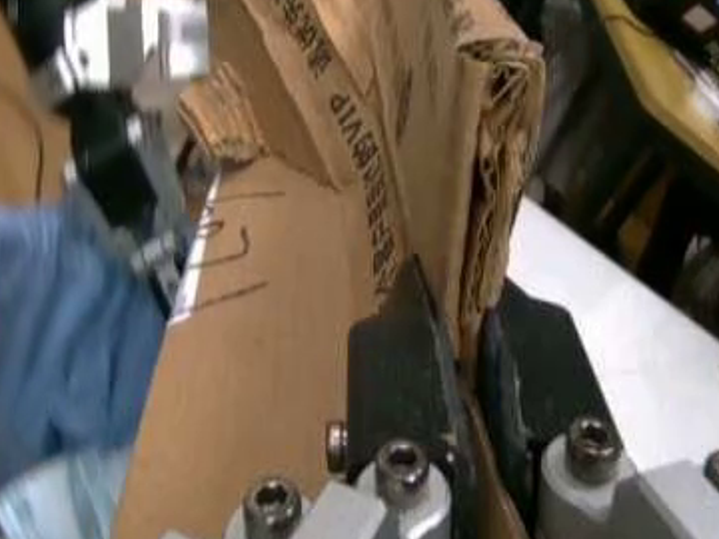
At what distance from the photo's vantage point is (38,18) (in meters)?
0.29

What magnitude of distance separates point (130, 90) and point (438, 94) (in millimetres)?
204

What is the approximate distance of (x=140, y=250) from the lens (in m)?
0.30

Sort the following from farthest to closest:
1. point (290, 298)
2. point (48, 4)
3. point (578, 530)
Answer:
point (48, 4)
point (290, 298)
point (578, 530)

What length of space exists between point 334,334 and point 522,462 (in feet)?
0.24

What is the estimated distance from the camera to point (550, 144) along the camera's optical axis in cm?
227.2

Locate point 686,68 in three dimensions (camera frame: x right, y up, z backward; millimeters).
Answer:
(884, 406, -1722)

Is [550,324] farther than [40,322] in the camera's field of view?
No

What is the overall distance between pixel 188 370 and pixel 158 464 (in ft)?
0.07

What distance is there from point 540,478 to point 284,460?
63 millimetres

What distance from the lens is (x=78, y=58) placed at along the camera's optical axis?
0.29 m

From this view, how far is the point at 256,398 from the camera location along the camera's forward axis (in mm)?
148

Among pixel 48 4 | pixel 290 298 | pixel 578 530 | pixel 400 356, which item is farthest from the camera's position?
pixel 48 4

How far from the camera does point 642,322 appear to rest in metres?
0.65

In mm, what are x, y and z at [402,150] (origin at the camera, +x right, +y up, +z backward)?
(11, 21, -157)

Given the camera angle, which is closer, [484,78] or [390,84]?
[484,78]

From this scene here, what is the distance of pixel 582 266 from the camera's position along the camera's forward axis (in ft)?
2.13

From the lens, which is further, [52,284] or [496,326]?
[52,284]

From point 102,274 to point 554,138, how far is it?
84.29 inches

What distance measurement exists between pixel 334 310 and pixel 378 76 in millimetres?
52

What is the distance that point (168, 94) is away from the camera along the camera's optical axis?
306mm

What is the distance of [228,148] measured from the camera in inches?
8.28

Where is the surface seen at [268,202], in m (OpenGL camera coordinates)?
(-0.027, 0.015, -0.196)
